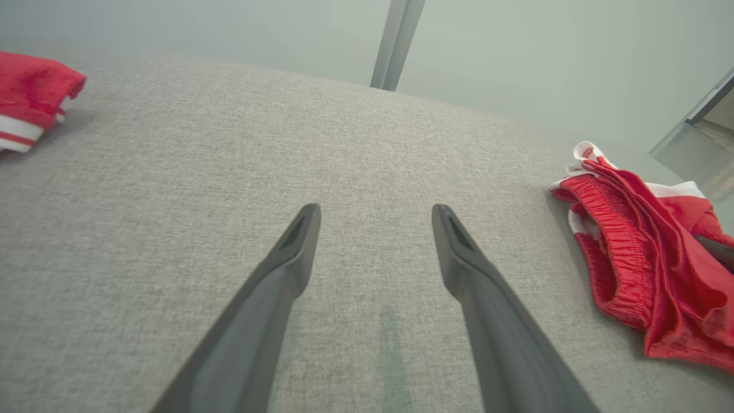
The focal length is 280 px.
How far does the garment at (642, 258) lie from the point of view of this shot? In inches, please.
About 7 in.
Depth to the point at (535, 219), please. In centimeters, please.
About 22 cm from the camera.
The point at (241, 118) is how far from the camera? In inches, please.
9 in from the camera.
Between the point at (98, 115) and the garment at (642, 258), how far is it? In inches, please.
About 15 in apart.
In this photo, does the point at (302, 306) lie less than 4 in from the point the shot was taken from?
no
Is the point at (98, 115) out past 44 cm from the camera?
no
